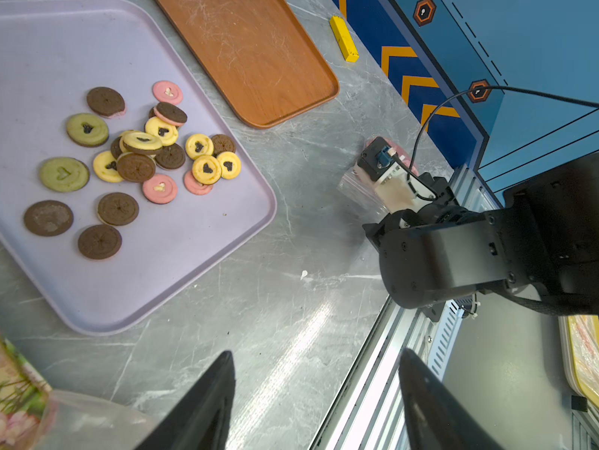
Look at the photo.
[request] The wooden tray located at column 253, row 47 stays put; if you carried the lilac tray located at column 53, row 49 there, would you move it right or left across the image?
[reply] right
[request] Which vertical direction in the frame moves the gripper toward the lilac tray located at column 53, row 49?
[reply] up
[request] In this wrist-camera image, is the wooden tray located at column 253, row 47 farther from the camera than the lilac tray located at column 53, row 49 or closer to it?
[reply] farther
